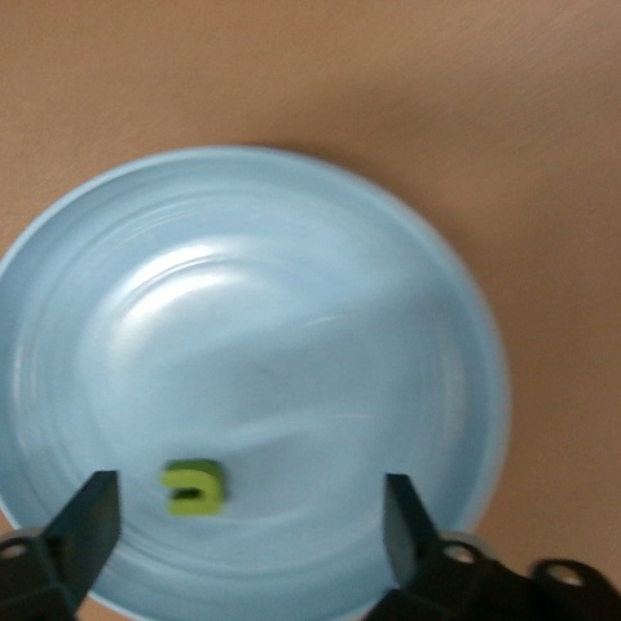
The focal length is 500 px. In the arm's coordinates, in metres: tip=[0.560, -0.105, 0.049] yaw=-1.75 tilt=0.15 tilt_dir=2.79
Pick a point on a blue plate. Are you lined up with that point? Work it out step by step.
Blue plate: at (31, 324)
Spot straight below the gripper: (260, 438)
Offset right in the picture ≈ -0.088 m
Offset up in the picture ≈ 0.052 m
Picture right, in the arm's axes = (cos(yaw), sin(yaw)) = (cos(-1.75), sin(-1.75)) = (-0.178, -0.984)
Picture up, in the arm's axes = (-sin(yaw), cos(yaw)) = (0.984, -0.178)
Move = offset right × picture right + offset up × picture up = -0.088 × (-0.178, -0.984) + 0.052 × (0.984, -0.178) = (0.067, 0.077) m
Goal = tip + move = (0.560, -0.105) + (0.067, 0.077) = (0.627, -0.028) m
Length of the move = √(0.067² + 0.077²) = 0.102 m
Lined up (within 0.02 m)? 0.102 ≥ 0.02, so no
